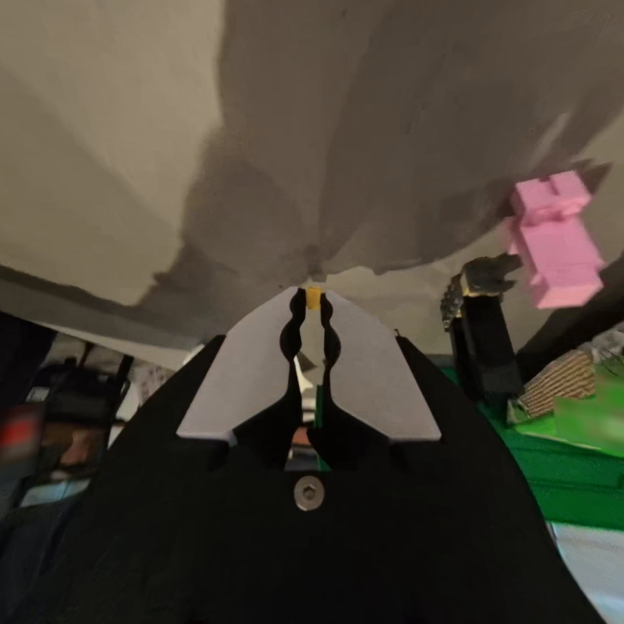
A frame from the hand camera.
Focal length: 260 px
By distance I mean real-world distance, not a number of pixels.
- measured distance the spot at (326, 168) to the spot at (432, 490): 0.097 metres
- far object the spot at (612, 589) vs the spot at (326, 168): The spot at (612, 589)
- distance from camera to the spot at (432, 490): 0.050 metres
- the spot at (553, 126) z distance from camera: 0.076 metres
- the spot at (422, 110) z-depth: 0.075 metres
